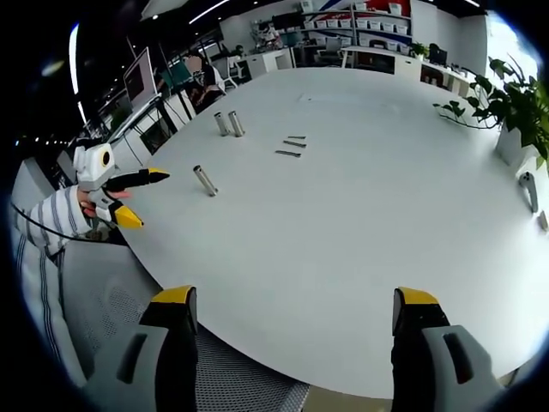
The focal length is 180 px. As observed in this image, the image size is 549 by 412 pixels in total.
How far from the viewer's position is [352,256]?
19.7 centimetres

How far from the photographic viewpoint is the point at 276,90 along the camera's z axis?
0.600 m

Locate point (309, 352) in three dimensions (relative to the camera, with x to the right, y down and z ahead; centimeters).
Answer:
(2.3, 14.6, 14.3)

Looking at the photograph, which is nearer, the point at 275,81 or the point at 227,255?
the point at 227,255

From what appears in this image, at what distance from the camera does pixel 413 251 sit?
18.0 cm

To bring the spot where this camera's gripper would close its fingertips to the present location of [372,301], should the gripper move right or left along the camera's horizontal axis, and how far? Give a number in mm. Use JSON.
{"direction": "right", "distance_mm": 89}

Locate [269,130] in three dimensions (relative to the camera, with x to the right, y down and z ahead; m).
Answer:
(-0.039, -0.186, 0.398)

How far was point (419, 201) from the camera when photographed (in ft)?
0.714

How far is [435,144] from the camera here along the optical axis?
282mm

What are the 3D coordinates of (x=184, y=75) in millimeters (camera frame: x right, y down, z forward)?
(-1048, -1367, 1245)

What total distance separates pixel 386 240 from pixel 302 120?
33.7cm

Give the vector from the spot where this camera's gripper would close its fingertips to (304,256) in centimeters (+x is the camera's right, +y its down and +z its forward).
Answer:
(1.7, -0.7, 8.4)

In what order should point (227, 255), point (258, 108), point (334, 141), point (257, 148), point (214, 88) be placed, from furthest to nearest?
point (214, 88) > point (258, 108) > point (257, 148) > point (334, 141) > point (227, 255)

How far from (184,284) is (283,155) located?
0.906 ft

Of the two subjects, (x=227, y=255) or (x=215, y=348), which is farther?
(x=227, y=255)

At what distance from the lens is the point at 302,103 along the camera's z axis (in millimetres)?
472

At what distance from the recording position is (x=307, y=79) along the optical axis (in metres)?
0.649

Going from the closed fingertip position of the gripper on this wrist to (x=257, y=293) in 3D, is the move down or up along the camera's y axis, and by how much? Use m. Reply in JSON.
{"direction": "down", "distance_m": 0.036}

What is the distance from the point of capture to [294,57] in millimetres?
3573

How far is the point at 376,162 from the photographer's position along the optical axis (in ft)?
0.909

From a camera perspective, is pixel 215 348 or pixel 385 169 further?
pixel 385 169

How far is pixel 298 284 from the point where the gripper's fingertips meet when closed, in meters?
0.070

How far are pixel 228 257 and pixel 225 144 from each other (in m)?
0.293

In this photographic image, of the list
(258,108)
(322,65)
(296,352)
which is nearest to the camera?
(296,352)

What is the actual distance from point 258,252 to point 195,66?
86.22 inches

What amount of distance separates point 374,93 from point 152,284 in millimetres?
788

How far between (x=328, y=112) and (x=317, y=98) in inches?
4.80
